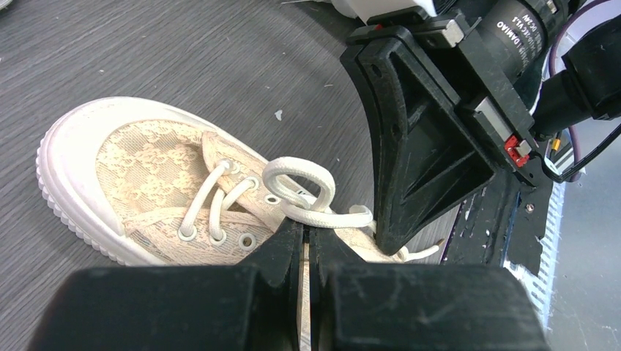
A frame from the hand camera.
<question>What lateral offset do the fingertips have to make up to be aligned with the shoe at (165, 193) in cm?</question>
<answer>7.9 centimeters left</answer>
<question>Give the depth of the shoe at (165, 193) relative to the camera. Use cm.</question>
<answer>17.7 centimeters</answer>
